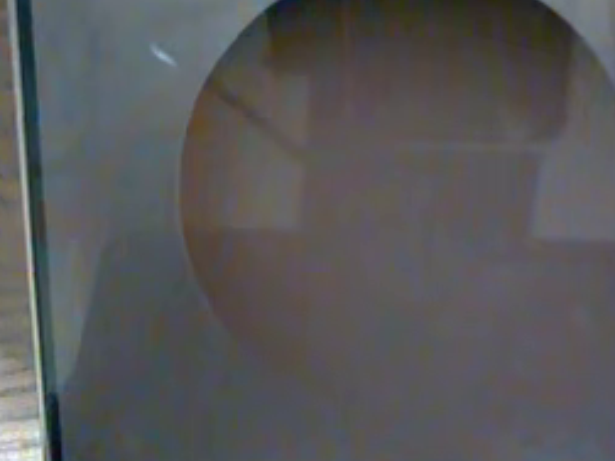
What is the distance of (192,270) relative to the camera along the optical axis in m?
0.09

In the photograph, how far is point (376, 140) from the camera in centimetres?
8.7

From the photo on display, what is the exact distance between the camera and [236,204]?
3.52 inches

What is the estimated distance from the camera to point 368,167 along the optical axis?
0.286 feet

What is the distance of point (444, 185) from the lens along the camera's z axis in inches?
3.42

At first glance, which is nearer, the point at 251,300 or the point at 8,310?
the point at 251,300

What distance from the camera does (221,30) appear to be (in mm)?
86

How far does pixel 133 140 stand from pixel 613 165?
0.173ft

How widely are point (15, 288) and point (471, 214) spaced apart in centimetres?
6.5

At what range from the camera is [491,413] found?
0.300ft

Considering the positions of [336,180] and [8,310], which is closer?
[336,180]

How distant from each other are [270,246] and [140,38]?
2.6cm

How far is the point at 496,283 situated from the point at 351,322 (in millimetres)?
17

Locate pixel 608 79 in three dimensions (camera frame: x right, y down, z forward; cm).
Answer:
(3.3, -1.6, 8.3)

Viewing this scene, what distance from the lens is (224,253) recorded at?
91 mm

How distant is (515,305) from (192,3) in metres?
0.05

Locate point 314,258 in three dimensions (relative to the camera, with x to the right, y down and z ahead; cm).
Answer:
(0.1, 0.3, 9.0)

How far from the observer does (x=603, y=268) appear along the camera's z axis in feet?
0.29

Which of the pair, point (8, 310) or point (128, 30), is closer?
point (128, 30)

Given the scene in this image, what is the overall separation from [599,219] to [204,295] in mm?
45

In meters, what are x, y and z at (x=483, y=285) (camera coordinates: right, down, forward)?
(0.020, 0.006, 0.089)
